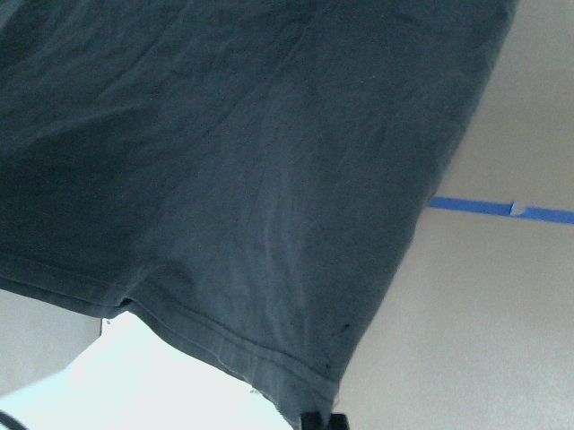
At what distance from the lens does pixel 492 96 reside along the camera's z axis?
0.321 meters

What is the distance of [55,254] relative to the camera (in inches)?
12.33

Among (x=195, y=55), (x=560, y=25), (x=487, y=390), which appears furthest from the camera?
(x=195, y=55)

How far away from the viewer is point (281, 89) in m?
0.343

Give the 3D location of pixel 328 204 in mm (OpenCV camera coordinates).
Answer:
(29, -6, 294)

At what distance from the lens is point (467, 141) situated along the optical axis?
0.328 m

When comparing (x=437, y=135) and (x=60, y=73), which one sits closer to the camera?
(x=437, y=135)

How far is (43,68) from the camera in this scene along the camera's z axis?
1.256 feet

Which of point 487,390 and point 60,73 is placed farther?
point 60,73

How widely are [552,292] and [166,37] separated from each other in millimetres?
383

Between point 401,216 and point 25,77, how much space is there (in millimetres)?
357

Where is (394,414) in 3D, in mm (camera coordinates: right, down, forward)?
(92, 174, 359)

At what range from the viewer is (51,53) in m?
0.388

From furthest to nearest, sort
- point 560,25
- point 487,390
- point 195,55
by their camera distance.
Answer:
point 195,55, point 487,390, point 560,25

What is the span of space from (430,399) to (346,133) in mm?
231

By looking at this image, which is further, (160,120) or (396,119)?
(160,120)

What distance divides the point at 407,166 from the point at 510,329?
0.504 ft

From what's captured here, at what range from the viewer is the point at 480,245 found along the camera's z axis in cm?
32.9

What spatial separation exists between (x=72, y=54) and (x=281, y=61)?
198 millimetres

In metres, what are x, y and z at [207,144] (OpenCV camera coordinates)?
(-0.067, -0.058, 0.346)

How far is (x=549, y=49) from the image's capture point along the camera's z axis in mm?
309

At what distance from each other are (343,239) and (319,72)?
148mm

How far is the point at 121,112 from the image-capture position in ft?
1.170
